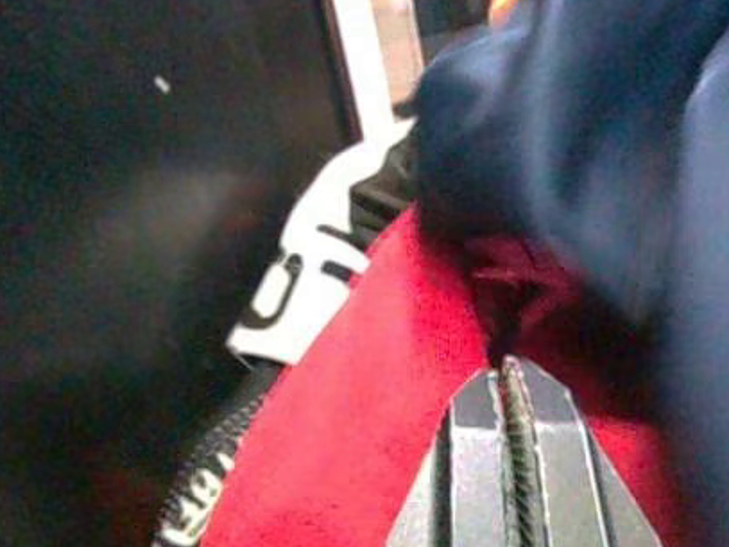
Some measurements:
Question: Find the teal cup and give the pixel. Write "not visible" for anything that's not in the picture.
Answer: not visible

Question: Let me know the depth of the red garment seen at (317, 529). Write "not visible" for anything that's not in the picture.
Answer: 11.1 centimetres

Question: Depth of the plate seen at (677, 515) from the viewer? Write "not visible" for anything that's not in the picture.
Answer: not visible

Question: Please tell me the depth of the spot at (364, 540) as seen from the camera.
Answer: 10.4 centimetres

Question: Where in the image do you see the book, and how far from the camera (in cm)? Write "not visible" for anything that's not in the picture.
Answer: not visible

